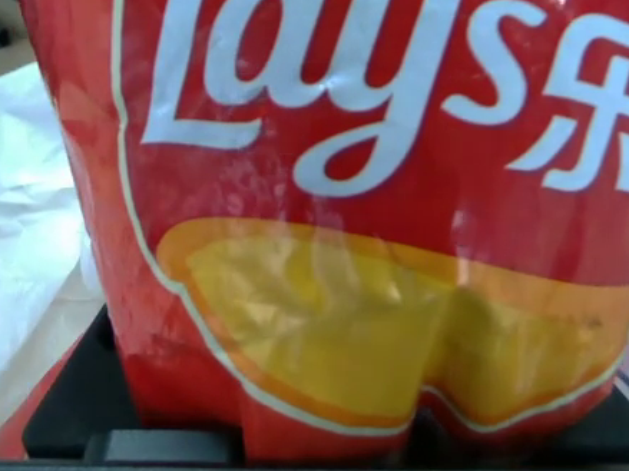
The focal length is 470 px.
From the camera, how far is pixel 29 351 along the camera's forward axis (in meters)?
0.15

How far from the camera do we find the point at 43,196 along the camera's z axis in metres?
0.17

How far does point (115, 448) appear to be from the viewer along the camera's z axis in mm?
59

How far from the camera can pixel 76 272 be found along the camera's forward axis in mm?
174

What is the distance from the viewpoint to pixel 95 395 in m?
0.07

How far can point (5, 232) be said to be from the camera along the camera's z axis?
0.16 m
